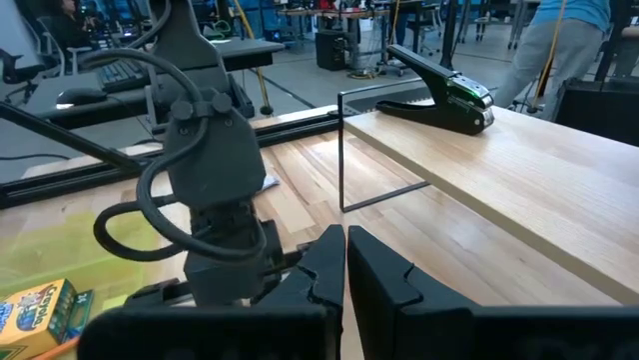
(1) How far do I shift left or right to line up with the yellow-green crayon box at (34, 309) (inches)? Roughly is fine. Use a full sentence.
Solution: Relative to the jaws, the side-to-side position of the yellow-green crayon box is 11 in left.
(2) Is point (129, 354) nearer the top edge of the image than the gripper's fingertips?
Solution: No.
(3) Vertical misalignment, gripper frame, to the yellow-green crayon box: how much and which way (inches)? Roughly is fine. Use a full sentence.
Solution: The gripper's vertical error to the yellow-green crayon box, expressed in its own frame, is 7 in down.
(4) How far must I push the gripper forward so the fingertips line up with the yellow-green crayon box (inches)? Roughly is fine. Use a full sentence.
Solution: In the pointing direction, the distance still to close between the jaws and the yellow-green crayon box is 6 in.
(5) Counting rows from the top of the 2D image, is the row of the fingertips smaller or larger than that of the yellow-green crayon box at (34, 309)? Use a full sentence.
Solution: The row number is smaller for the fingertips.
